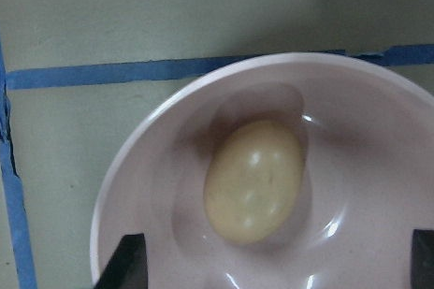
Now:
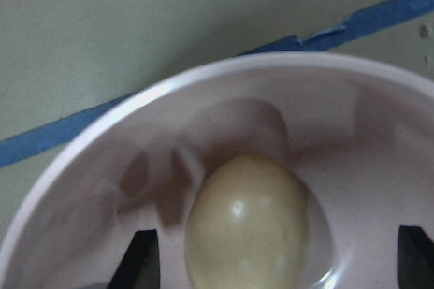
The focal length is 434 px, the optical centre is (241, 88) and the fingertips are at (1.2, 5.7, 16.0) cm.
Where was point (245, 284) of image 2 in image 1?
[243, 212]
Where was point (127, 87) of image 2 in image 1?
[206, 52]
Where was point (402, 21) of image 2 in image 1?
[427, 62]
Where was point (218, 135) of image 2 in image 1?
[256, 103]
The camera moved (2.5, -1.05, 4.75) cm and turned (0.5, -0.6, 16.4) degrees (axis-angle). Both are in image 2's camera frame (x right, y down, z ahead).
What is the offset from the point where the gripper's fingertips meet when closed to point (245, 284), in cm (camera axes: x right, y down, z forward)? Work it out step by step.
Match in image 1: (243, 212)
Lens distortion: small
With the camera's turn undone = (243, 212) rotated by (-0.5, 0.6, -16.4) degrees = (283, 210)
Disparity in y = 210 − 284 = -74 px
Pixels from centre = 210 − 88 = 122 px
Depth = (focal length × move down − pixels from centre × move ahead) ÷ disparity = (434 × (-1.05) − 122 × 4.75) ÷ (-74) = (-455.7 − 579.5) ÷ (-74) = -1035.2 ÷ (-74) = 14.0 cm
Right of the camera = (x − centre x) × depth ÷ focal length = (245 − 241) × 14.0 ÷ 434 = 0.1 cm
Down from the camera = (y − centre y) × depth ÷ focal length = (284 − 88) × 14.0 ÷ 434 = 6.3 cm
Offset = (right, down, depth) − fingertips = (0.1, 6.3, 14.0) − (1.2, 5.7, 16.0) = (-1.1, 0.6, -2.0) cm
Would the fingertips close on that exact spot? yes
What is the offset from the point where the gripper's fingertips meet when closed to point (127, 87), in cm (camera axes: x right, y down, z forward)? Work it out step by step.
Match in image 1: (206, 52)
Lens distortion: small
With the camera's turn undone = (206, 52) rotated by (-0.5, 0.6, -16.4) degrees = (202, 66)
Disparity in x = 202 − 127 = 75 px
Pixels from centre = 202 − 241 = -39 px
Depth = (focal length × move right − pixels from centre × move ahead) ÷ disparity = (434 × 2.5 − (-39) × 4.75) ÷ 75 = (1085 − (-185.25)) ÷ 75 = 1270.25 ÷ 75 = 16.9 cm
Right of the camera = (x − centre x) × depth ÷ focal length = (127 − 241) × 16.9 ÷ 434 = -4.4 cm
Down from the camera = (y − centre y) × depth ÷ focal length = (87 − 88) × 16.9 ÷ 434 = 0.0 cm
Offset = (right, down, depth) − fingertips = (-4.4, 0.0, 16.9) − (1.2, 5.7, 16.0) = (-5.6, -5.7, 0.9) cm
Would the fingertips close on that exact spot? no
